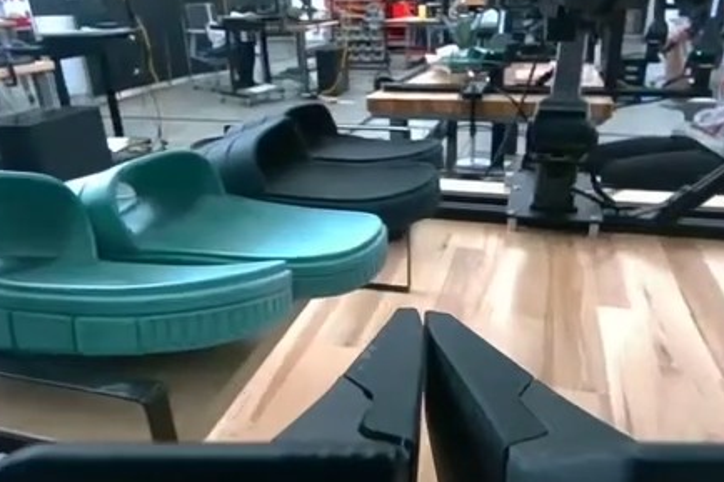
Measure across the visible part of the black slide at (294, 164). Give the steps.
Actual span ≈ 17.5 cm
Edges: (212, 143), (437, 201)
Span in the image = √((437 - 212)² + (201 - 143)²) = 232 px
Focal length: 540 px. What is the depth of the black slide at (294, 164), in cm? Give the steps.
Distance from the camera = focal length · actual span / span in the image = 540 · 17.5 / 232 = 40.7 cm
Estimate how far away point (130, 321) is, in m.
0.200
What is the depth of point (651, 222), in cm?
73.1
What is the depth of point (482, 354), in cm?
8.3
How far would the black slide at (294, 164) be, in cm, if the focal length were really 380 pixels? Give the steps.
Distance from the camera = focal length · actual span / span in the image = 380 · 17.5 / 232 = 28.7 cm
